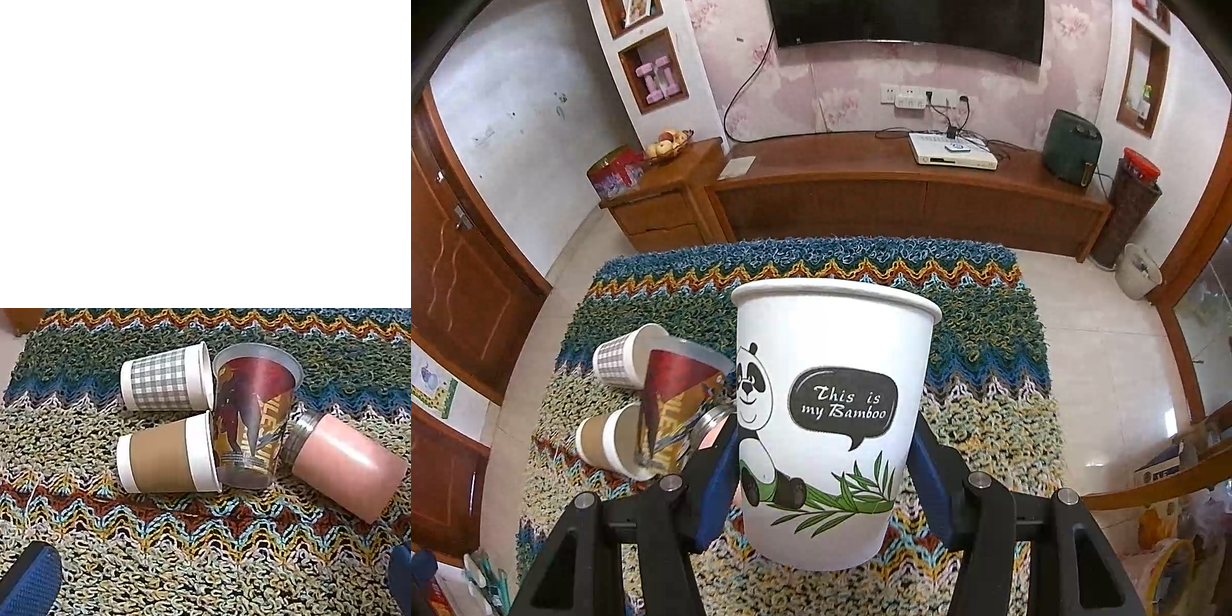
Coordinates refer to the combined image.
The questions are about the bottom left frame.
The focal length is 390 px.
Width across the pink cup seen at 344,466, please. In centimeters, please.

6.1

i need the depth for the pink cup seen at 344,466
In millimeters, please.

313

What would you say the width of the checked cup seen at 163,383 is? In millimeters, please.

58

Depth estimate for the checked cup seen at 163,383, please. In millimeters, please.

368

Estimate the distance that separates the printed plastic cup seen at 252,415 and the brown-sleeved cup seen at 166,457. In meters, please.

0.079

